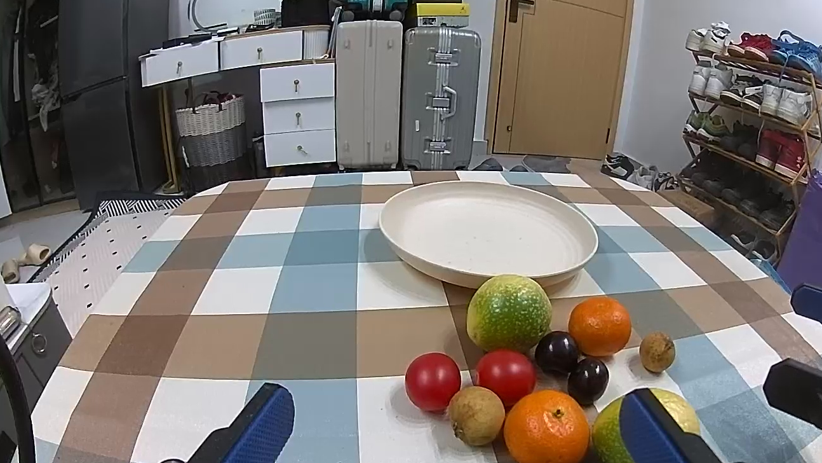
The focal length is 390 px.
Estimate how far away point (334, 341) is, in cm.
26.5
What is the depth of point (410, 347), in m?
0.268
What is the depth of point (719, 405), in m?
0.223
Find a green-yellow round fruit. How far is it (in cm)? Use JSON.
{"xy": [507, 312], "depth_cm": 23.8}
